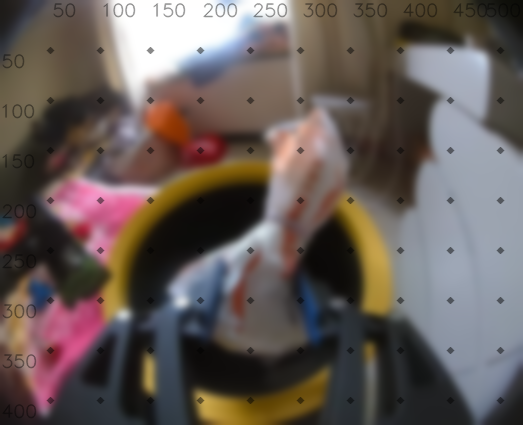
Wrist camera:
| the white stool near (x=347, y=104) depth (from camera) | 0.711 metres. |
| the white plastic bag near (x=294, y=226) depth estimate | 0.115 metres. |
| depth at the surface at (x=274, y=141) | 0.143 metres. |
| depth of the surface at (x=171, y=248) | 0.237 metres. |
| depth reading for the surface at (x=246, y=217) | 0.280 metres. |
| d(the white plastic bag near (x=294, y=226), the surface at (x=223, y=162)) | 1.395 metres. |
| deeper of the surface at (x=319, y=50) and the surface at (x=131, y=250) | The surface at (x=319, y=50). |
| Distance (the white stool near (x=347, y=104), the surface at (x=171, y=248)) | 0.852 metres. |
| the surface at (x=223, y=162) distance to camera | 1.421 metres. |
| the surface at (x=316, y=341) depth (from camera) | 0.065 metres. |
